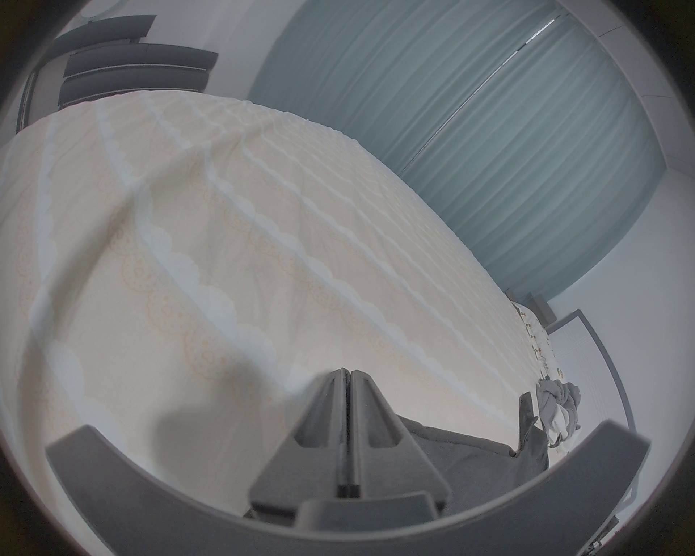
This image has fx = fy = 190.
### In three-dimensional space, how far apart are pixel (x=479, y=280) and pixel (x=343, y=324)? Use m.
Around 0.675 meters.

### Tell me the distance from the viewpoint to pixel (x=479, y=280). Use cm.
Around 59.8 centimeters.

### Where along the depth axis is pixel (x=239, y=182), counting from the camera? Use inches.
Around 6.0 inches.

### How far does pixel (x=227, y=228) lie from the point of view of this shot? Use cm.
Around 11.5 centimeters.

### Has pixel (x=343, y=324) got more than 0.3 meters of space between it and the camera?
Nope.

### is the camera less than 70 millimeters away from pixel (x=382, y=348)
Nope.

